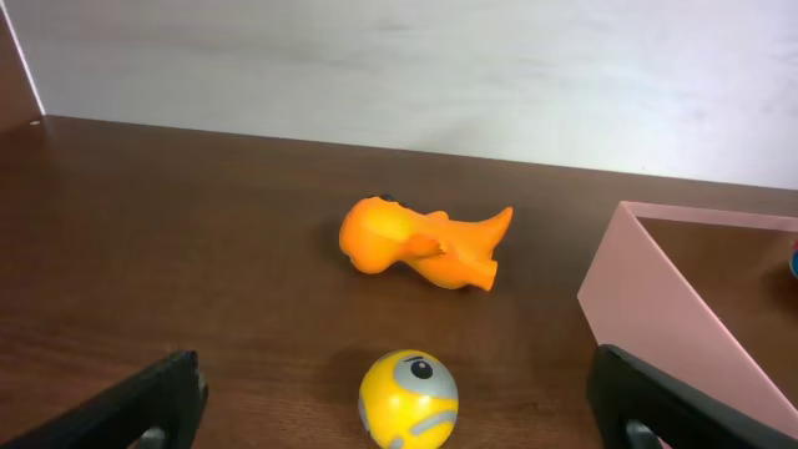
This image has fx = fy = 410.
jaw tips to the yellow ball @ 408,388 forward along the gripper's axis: 8.8 cm
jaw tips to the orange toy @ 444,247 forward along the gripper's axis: 21.0 cm
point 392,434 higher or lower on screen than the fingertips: lower
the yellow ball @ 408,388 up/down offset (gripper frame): down 10.4 cm
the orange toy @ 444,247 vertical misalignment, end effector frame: down 8.5 cm
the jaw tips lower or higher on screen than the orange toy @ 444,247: lower
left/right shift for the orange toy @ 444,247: right 3.4 cm
